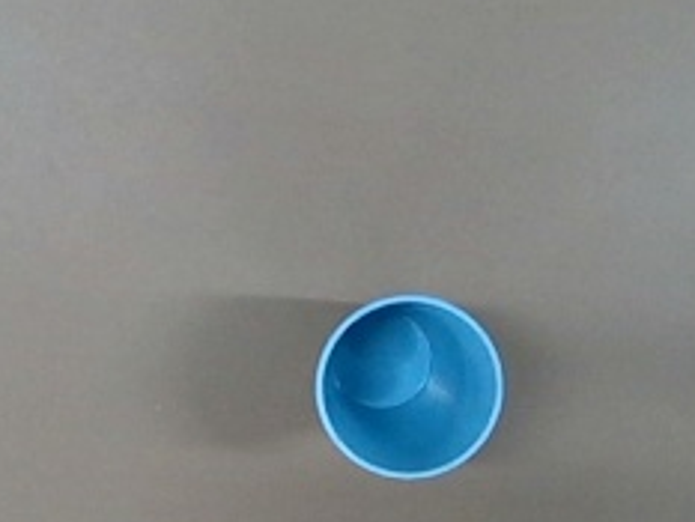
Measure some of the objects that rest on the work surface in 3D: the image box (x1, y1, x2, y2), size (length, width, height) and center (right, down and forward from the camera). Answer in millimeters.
- blue cup: [316, 295, 504, 480], [83, 77, 79], [28, 62, 594] mm

